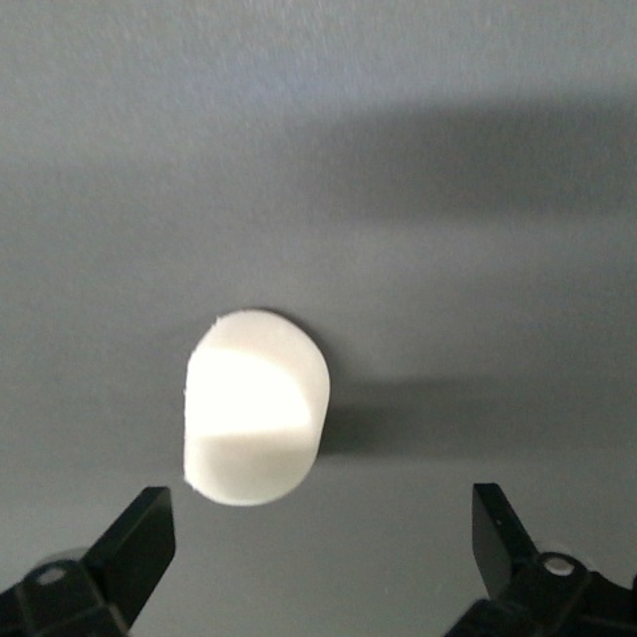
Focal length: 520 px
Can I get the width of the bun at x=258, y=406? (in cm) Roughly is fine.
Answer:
5 centimetres.
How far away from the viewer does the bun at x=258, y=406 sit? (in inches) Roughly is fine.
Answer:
6 inches.
